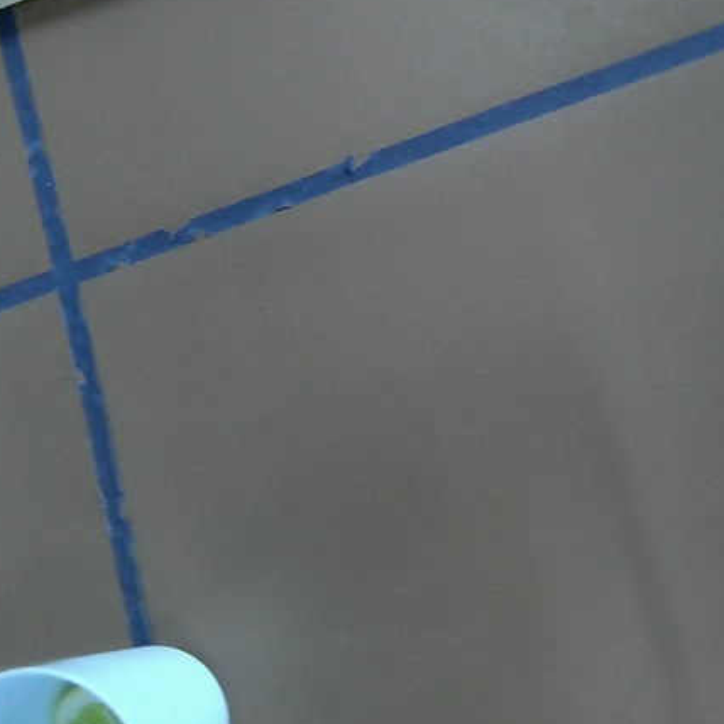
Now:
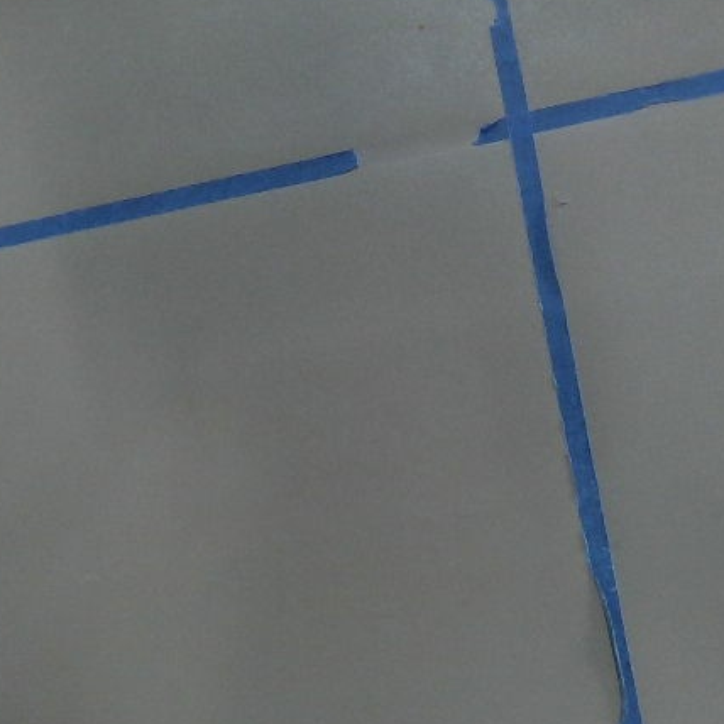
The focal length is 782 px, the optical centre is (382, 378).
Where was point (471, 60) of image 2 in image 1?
out of view
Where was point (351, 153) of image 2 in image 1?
out of view
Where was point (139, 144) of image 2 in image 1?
[559, 24]
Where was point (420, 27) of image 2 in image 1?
out of view
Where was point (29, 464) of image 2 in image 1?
[477, 406]
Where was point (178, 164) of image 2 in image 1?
[611, 38]
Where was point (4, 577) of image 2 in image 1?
[463, 548]
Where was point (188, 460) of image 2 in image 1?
[682, 375]
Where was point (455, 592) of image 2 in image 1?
out of view
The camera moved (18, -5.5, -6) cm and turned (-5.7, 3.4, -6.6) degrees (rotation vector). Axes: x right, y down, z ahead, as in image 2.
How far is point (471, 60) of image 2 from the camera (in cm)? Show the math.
In image 1: out of view, so can't triangulate
Depth ≈ 34.1 cm
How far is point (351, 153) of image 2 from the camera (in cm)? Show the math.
In image 1: out of view, so can't triangulate
Depth ≈ 34.6 cm
